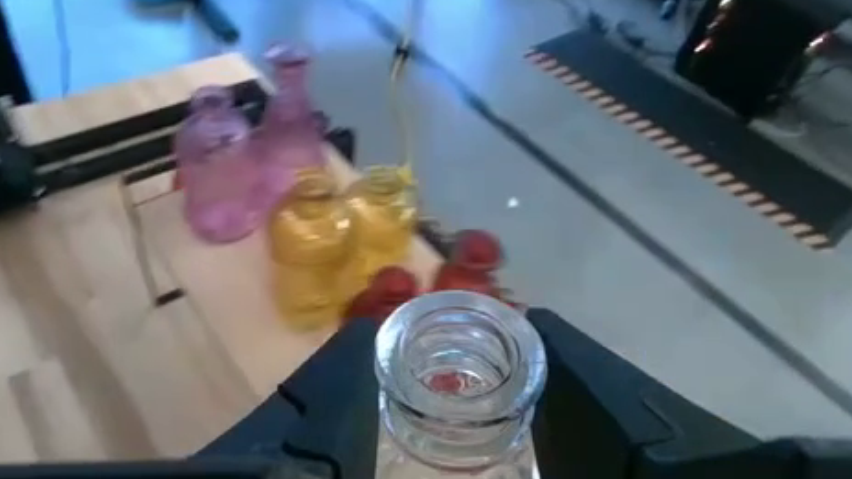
Query: Would the gripper, opening to 5.5 inches, be too small for the pink vase at pixel (x=221, y=178)? True or false?
Result: false
Query: Does the yellow vase at pixel (x=311, y=226) measure narrower than 0.9 inches? True or false?
Result: false
Query: Where the yellow vase at pixel (x=311, y=226) currently is, that's where the pink vase at pixel (x=221, y=178) should go; what's the move in the camera's left/right, up/down and forward/back directions?
Result: right 3.1 inches / down 1.5 inches / back 2.6 inches
